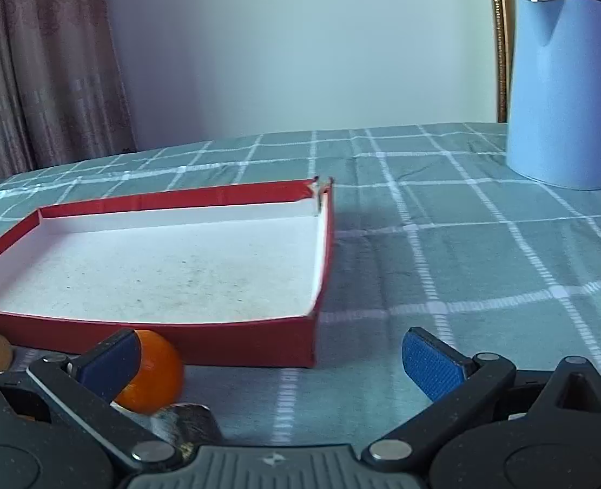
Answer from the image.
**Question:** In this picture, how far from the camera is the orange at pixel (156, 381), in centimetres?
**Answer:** Roughly 17.7 cm.

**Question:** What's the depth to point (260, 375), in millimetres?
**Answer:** Roughly 211 mm.

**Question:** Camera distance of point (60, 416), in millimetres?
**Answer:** Roughly 65 mm.

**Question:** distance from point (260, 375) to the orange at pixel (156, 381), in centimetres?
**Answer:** Roughly 5.8 cm.

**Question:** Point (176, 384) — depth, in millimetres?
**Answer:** Roughly 183 mm.

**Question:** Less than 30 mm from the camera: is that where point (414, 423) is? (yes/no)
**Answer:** No.

